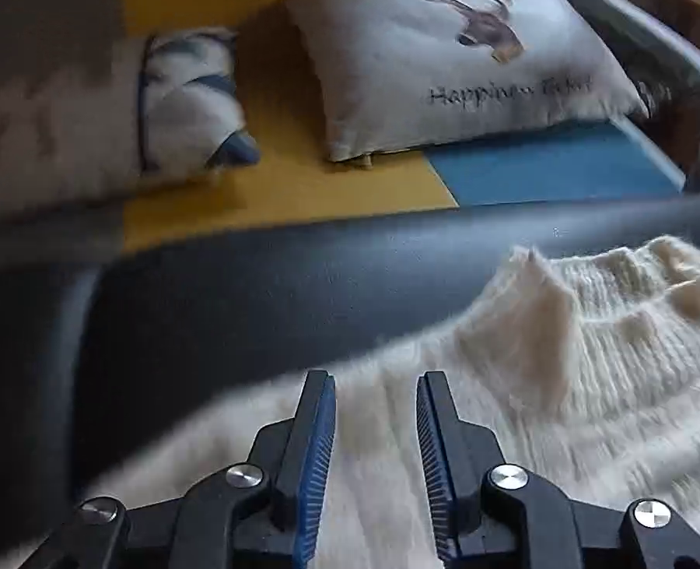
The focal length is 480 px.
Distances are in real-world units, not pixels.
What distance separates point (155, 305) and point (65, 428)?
0.238ft

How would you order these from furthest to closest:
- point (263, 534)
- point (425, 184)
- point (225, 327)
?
point (425, 184)
point (225, 327)
point (263, 534)

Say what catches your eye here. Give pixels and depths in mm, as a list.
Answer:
- cream knitted sweater (658, 454): 146 mm
- black padded table (230, 306): 214 mm

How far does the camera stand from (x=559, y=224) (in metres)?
0.252

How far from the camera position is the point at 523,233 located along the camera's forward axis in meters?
0.246

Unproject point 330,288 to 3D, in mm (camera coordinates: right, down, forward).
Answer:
(-9, 2, 222)

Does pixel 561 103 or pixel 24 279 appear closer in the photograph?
pixel 24 279

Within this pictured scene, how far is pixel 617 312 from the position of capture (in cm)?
19.3

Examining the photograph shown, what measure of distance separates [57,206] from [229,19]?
0.411m

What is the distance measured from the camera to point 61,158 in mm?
457

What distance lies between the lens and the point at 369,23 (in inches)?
22.98

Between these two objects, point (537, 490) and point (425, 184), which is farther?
point (425, 184)

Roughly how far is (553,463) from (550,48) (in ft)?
2.142

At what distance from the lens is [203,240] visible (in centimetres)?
23.9

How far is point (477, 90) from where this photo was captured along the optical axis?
58.4 cm

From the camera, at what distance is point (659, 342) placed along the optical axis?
18.0 cm

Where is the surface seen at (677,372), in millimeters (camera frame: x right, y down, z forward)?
(142, 41, 171)

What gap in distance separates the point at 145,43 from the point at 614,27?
0.735 meters
